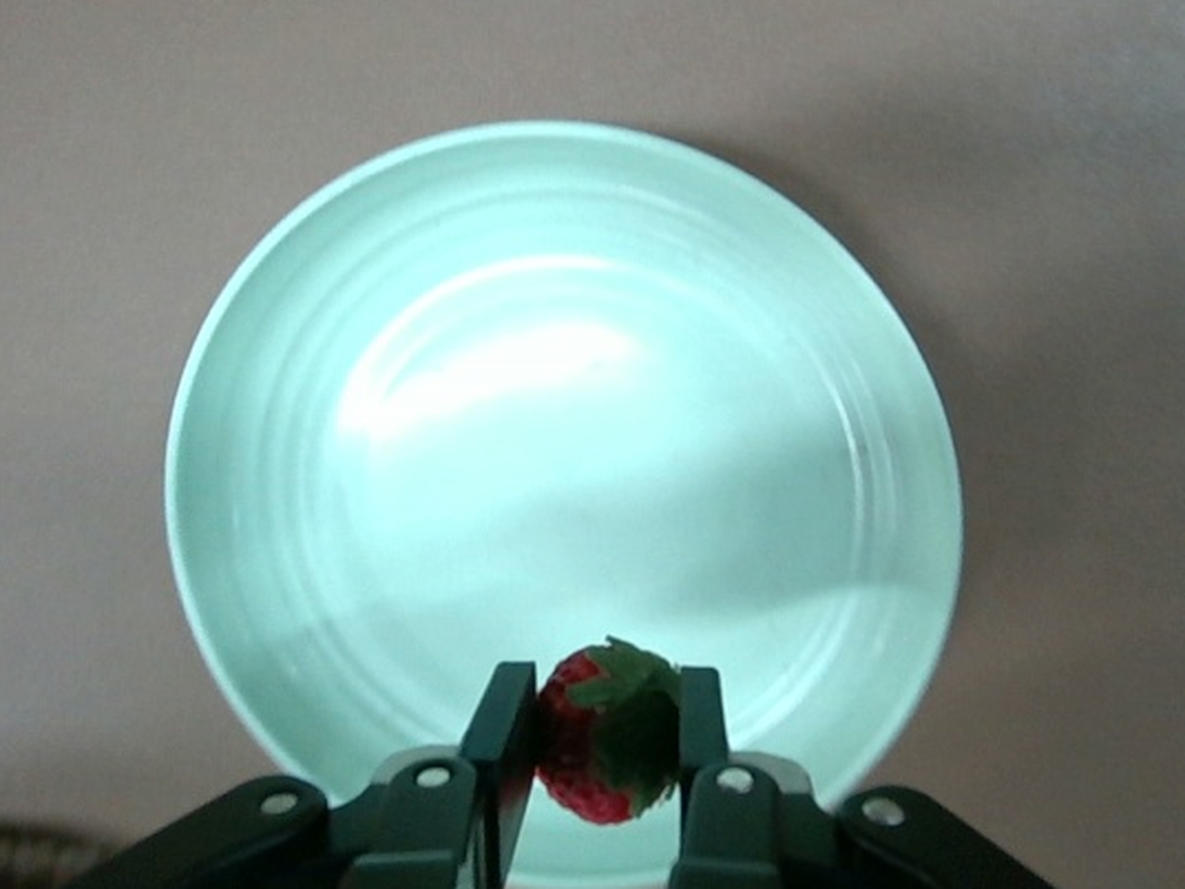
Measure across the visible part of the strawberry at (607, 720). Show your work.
Physical size: about 3.1 cm
Edges: (607, 640), (607, 825)
Size in the image = 825 - 640 = 185 px
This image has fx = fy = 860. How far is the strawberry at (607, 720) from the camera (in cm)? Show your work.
Depth = focal length * physical size / size in the image = 860 * 3.1 / 185 = 14.4 cm
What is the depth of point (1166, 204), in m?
0.21
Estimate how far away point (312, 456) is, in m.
0.23
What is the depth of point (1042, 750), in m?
0.24
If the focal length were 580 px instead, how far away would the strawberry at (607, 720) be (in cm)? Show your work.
Depth = focal length * physical size / size in the image = 580 * 3.1 / 185 = 9.7 cm
